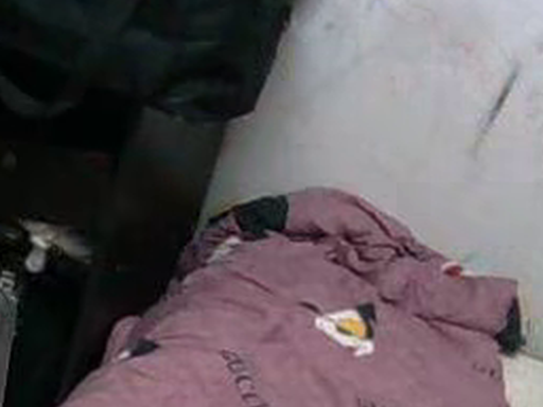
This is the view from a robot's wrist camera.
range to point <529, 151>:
1.32 m
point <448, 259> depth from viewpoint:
1.36 m
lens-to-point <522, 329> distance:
1.36 m
